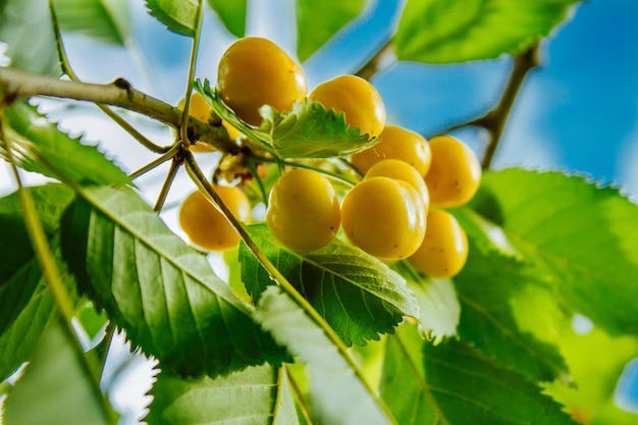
the ripe fruit at pixel (259,78) depth value - 21.5 cm
viewer distance to the green leaf at pixel (160,286) - 20.0 cm
Euclidean distance the cluster of yellow cherries at pixel (312,196) to the green leaf at pixel (160,286) - 3.8 cm
the cluster of yellow cherries at pixel (312,196) depth estimate - 21.0 cm
sensor-to-point (232,304) distance - 20.2 cm
point (478,219) camera distance - 30.4 cm
point (585,308) depth - 30.7 cm
the ripe fruit at pixel (259,78)–point (478,219) distance - 11.4 cm
